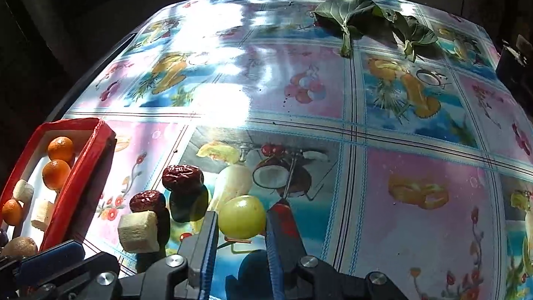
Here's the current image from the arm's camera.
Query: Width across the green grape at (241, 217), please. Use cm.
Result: 2.4 cm
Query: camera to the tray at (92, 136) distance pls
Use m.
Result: 0.192 m
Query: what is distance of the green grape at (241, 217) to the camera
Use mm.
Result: 110 mm
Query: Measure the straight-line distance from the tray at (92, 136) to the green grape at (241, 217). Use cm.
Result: 17.6 cm
